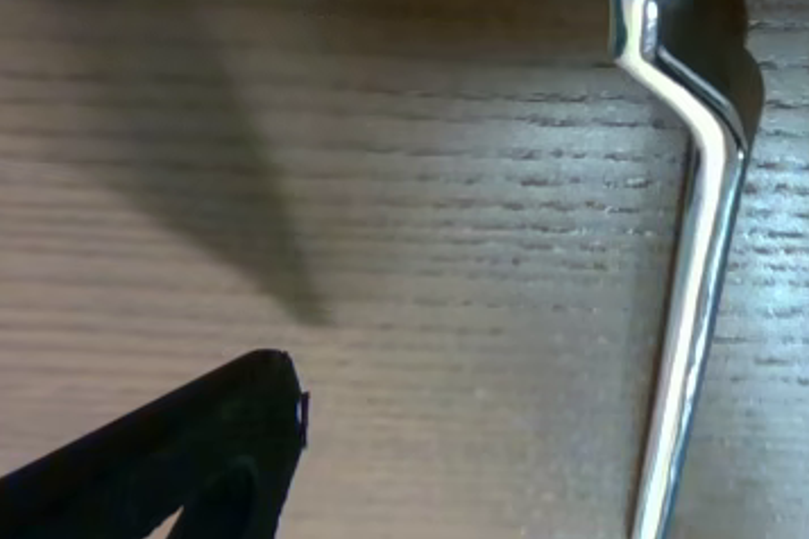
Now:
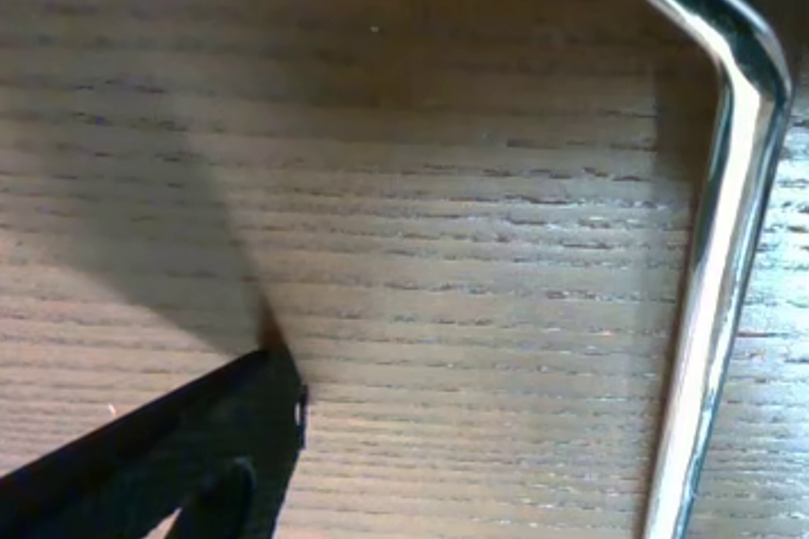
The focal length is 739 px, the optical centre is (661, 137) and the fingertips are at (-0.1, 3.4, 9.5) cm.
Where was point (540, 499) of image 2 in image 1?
[542, 489]
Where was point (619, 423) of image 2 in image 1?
[613, 420]
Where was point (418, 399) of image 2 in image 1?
[438, 400]
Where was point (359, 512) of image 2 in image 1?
[377, 502]
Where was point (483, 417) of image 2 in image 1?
[495, 415]
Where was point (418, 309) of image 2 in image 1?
[441, 321]
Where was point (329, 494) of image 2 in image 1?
[352, 486]
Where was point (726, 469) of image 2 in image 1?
[706, 460]
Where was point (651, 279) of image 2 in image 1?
[641, 294]
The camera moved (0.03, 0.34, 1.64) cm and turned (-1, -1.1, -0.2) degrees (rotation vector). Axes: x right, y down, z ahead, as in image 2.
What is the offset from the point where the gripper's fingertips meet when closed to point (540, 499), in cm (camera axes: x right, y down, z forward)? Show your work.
Match in image 1: (542, 489)
Lens distortion: small
Without the rotation = (542, 489) rotated by (1, 1.1, 0.2) degrees = (556, 472)
Parallax in y = 472 − 499 = -27 px
Pixels from centre = 472 − 137 = 335 px
Depth = (focal length × move down − pixels from centre × move ahead) ÷ parallax = (739 × 0.34 − 335 × 1.64) ÷ (-27) = (251.26 − 549.4) ÷ (-27) = -298.14 ÷ (-27) = 11.0 cm
Right of the camera = (x − centre x) × depth ÷ focal length = (540 − 661) × 11.0 ÷ 739 = -1.8 cm
Down from the camera = (y − centre y) × depth ÷ focal length = (499 − 137) × 11.0 ÷ 739 = 5.4 cm
From the fingertips = (right, down, depth) − fingertips = (-1.8, 5.4, 11.0) − (-0.1, 3.4, 9.5) = (-1.7, 2.0, 1.5) cm
Would closing now pinch that exact spot? no
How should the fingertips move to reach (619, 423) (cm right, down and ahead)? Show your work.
Match in image 1: (613, 420)
Lens distortion: small
Without the rotation = (613, 420) rotated by (1, 1.1, 0.2) degrees = (627, 405)
Parallax in y = 405 − 423 = -18 px
Pixels from centre = 405 − 137 = 268 px
Depth = (focal length × move down − pixels from centre × move ahead) ÷ parallax = (739 × 0.34 − 268 × 1.64) ÷ (-18) = (251.26 − 439.52) ÷ (-18) = -188.26 ÷ (-18) = 10.5 cm
Right of the camera = (x − centre x) × depth ÷ focal length = (619 − 661) × 10.5 ÷ 739 = -0.6 cm
Down from the camera = (y − centre y) × depth ÷ focal length = (423 − 137) × 10.5 ÷ 739 = 4.1 cm
From the fingertips = (right, down, depth) − fingertips = (-0.6, 4.1, 10.5) − (-0.1, 3.4, 9.5) = (-0.5, 0.7, 1.0) cm
Would closing now pinch that exact spot? maybe
